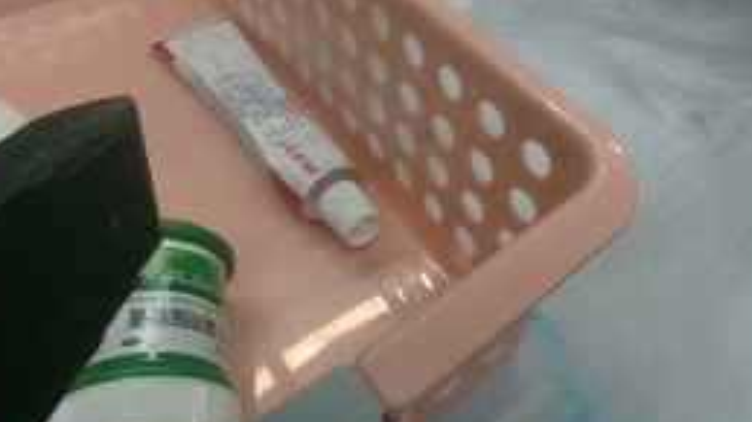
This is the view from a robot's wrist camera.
If you cut the photo in half but wanted to keep the slim white squeeze tube at pixel (208, 50), which half would you keep, right or left?

Left.

If the slim white squeeze tube at pixel (208, 50) were put where the green-and-white jar at pixel (147, 411) is and the green-and-white jar at pixel (147, 411) where the slim white squeeze tube at pixel (208, 50) is, would the green-and-white jar at pixel (147, 411) be moving away from the camera?

Yes.

A scanner reads this picture one horizontal line at a time, beginning with the bottom line. Which of the green-and-white jar at pixel (147, 411) or the slim white squeeze tube at pixel (208, 50) does it reach first?

The green-and-white jar.

Would an on-camera flash light the green-and-white jar at pixel (147, 411) less strongly than the slim white squeeze tube at pixel (208, 50)?

No.

